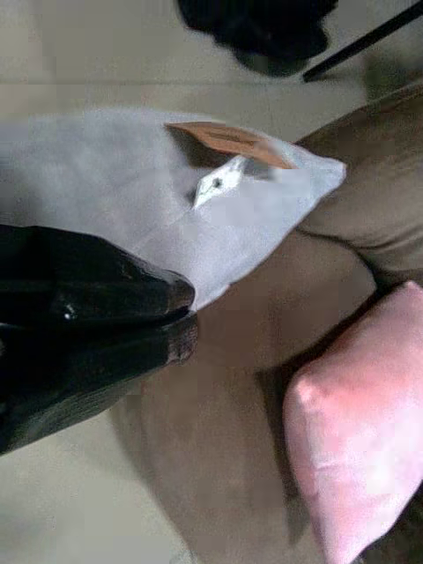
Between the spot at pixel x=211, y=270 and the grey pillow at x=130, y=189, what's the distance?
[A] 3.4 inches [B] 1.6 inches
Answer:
[B]
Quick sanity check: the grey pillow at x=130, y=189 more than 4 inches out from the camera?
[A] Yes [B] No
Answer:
[A]
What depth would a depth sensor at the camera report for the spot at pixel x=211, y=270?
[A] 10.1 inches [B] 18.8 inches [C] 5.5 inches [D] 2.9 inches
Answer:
[C]
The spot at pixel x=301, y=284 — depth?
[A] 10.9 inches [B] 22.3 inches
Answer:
[B]
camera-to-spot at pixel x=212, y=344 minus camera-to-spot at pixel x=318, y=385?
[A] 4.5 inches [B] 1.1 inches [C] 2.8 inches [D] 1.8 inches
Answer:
[C]
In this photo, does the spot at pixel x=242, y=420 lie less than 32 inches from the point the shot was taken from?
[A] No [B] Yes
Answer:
[B]
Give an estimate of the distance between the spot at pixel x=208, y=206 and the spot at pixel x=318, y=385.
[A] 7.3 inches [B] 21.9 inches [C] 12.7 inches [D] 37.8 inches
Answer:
[C]
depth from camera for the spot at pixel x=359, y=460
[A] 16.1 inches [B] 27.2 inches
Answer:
[A]
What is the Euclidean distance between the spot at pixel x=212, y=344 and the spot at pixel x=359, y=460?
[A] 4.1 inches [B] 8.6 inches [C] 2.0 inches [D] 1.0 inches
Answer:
[B]
